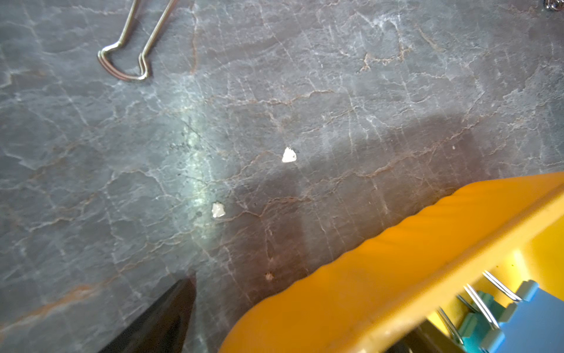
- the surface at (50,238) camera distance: 0.09 m
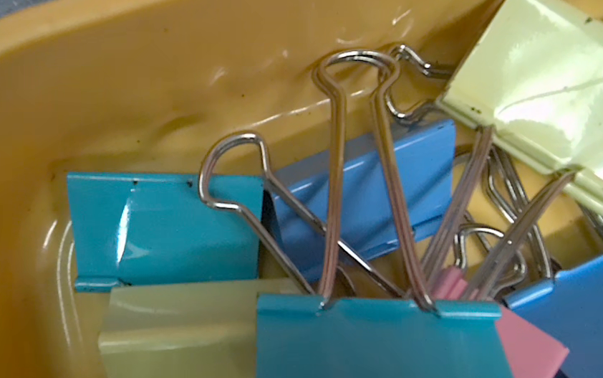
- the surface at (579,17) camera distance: 0.13 m
